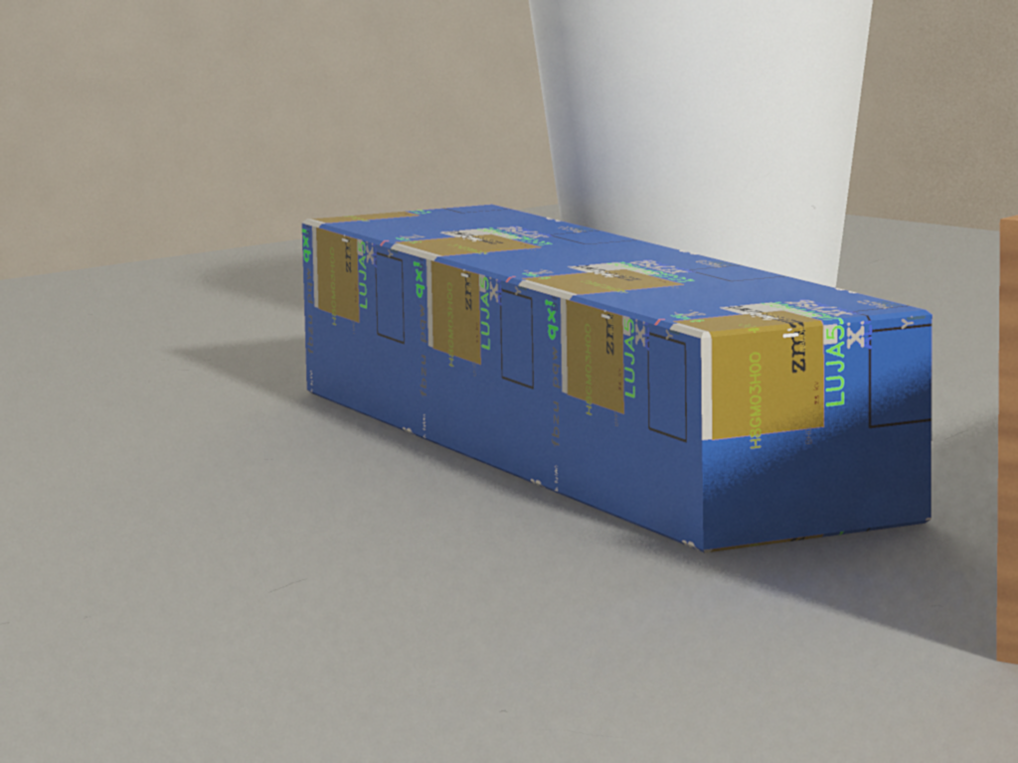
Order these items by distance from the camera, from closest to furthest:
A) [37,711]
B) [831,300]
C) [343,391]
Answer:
[37,711], [831,300], [343,391]

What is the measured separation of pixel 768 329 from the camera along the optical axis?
0.56m

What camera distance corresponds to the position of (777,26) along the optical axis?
68.3cm

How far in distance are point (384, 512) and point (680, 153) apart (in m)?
0.13

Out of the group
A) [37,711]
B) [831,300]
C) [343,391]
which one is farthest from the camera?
[343,391]

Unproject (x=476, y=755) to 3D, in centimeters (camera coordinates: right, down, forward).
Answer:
(-0.4, 5.1, 44.6)

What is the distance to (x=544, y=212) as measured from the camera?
1004mm

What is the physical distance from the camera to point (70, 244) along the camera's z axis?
327.5cm

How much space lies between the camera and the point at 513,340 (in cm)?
61.7

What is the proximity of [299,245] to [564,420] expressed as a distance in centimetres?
35.0

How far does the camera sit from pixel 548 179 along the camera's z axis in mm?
3376

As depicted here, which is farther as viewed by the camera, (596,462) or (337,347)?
(337,347)

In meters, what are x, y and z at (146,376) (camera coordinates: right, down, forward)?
(-0.081, -0.001, 0.738)

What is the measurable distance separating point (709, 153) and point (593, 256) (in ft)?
0.19

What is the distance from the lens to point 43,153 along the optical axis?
10.673 feet

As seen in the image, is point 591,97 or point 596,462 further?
point 591,97

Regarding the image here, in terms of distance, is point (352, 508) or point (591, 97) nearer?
point (352, 508)

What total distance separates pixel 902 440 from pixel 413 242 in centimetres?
13.4

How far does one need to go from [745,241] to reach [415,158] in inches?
104.60

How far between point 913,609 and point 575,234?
0.17 m

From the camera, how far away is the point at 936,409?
68.1 centimetres

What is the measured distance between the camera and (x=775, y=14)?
2.236 ft

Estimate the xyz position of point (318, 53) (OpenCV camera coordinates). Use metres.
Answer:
(-0.190, -0.328, 3.299)
